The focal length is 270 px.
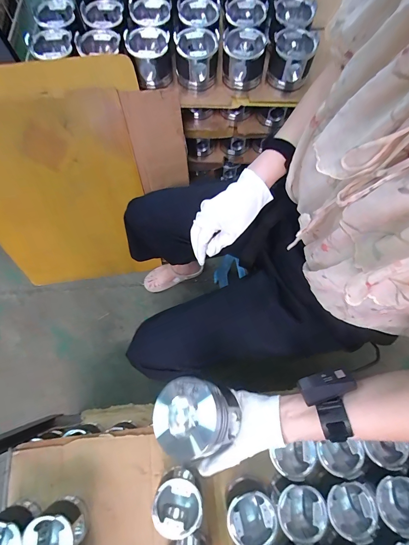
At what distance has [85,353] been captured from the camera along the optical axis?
3.455 feet

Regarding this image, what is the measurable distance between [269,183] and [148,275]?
0.776 metres

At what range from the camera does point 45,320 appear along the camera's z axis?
1.089 meters

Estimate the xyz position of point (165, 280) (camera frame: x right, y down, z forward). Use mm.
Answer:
(-154, 30, 1084)

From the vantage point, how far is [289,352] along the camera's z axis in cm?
51.0

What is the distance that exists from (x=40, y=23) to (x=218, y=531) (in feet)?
4.160

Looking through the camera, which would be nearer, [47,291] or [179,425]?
[179,425]

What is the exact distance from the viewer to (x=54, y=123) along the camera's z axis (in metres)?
0.670

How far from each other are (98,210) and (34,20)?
0.481 m

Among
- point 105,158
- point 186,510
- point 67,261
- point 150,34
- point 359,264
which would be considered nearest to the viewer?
point 359,264

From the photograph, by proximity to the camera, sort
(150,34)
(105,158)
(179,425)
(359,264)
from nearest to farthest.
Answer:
(359,264), (179,425), (150,34), (105,158)

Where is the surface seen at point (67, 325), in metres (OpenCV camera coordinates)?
(-0.539, 0.207, 1.080)

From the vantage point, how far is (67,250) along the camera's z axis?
3.427 feet

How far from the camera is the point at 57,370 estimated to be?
40.39 inches

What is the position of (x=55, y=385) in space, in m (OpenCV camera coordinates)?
(-0.549, 0.417, 1.008)

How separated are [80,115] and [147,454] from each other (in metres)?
0.837

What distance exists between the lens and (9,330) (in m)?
1.092

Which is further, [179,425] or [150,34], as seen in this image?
[150,34]

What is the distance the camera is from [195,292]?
113.0cm

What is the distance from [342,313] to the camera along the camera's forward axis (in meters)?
0.361

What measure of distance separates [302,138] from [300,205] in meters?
0.087

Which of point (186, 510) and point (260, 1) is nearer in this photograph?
point (186, 510)

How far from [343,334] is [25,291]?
1159 millimetres
